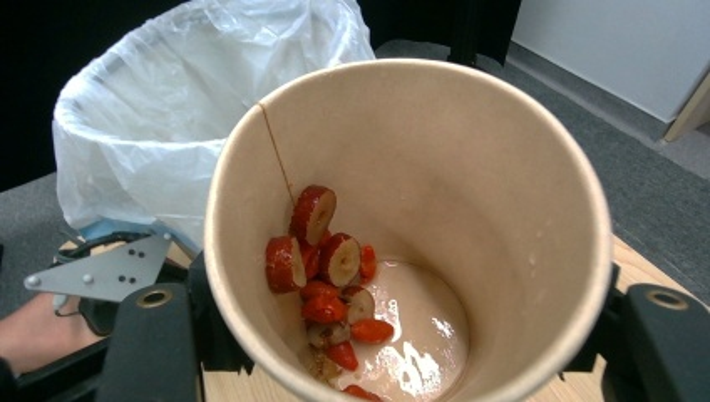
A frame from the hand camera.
- I'd like the distance from the camera to the spot at (x=444, y=32). Roughly is fine. Tell me briefly.
- Close to 64in.
- How far does the camera sit from the spot at (x=158, y=190)? Roughly is fine. Tell me briefly.
- Estimated at 8in.
- Is distance camera to the spot at (x=37, y=315) smaller than 20in? (yes/no)
- yes
- Is the separation between the spot at (x=394, y=144) and the camera under 2in? (yes/no)
- no
- I want to know how far the spot at (x=82, y=106) is from the camera. Roughly is fine. Tell me briefly.
- 10in.
- From the camera, how far is the spot at (x=97, y=94)? Roughly is fine. Answer in a sentence.
- That's 10in.
